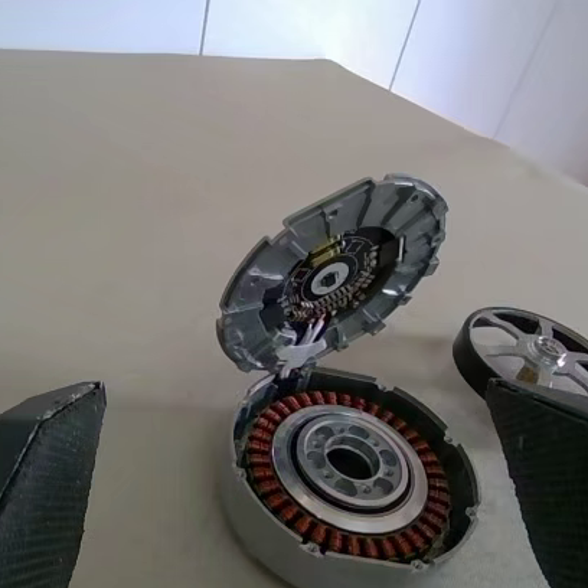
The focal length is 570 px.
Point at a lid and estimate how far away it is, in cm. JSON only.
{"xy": [317, 286], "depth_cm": 19.4}
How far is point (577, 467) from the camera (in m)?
0.077
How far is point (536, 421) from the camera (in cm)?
8.8
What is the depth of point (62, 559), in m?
0.082
